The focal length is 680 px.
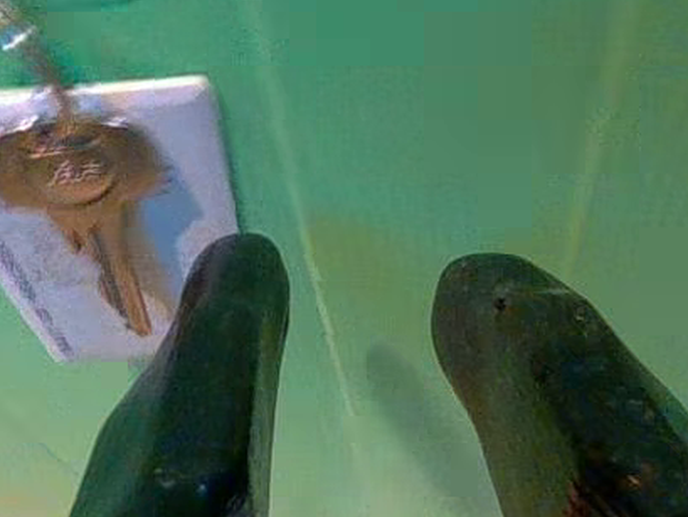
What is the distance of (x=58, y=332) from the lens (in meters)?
0.160

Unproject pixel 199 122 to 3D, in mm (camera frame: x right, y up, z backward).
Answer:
(-24, 22, -111)

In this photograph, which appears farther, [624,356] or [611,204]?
[611,204]

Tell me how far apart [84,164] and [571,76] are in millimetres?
81

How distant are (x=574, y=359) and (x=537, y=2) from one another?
0.169 feet

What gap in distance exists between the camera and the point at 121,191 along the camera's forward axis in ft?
0.398

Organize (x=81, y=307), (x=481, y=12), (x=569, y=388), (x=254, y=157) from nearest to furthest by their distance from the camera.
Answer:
1. (x=569, y=388)
2. (x=481, y=12)
3. (x=254, y=157)
4. (x=81, y=307)

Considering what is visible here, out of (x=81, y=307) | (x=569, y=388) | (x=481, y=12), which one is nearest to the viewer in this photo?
(x=569, y=388)

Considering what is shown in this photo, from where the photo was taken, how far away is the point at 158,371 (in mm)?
69

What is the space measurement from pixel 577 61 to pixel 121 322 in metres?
0.111

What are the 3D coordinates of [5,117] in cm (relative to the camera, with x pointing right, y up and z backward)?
(-5.6, 2.3, -10.9)

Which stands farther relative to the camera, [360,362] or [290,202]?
[360,362]

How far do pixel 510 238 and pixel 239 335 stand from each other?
0.071 m

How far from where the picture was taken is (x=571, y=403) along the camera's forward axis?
2.60 inches

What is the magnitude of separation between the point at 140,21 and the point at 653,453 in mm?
87

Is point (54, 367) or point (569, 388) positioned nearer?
point (569, 388)

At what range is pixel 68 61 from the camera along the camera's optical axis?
103mm

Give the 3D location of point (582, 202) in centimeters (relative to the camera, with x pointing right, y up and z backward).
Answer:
(4.3, 1.0, -12.4)

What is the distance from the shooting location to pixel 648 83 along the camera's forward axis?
0.103 m

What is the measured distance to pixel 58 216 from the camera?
0.125m

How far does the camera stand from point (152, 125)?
11.0 cm

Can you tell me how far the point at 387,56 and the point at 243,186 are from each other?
37 mm

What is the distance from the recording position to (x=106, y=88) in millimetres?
106
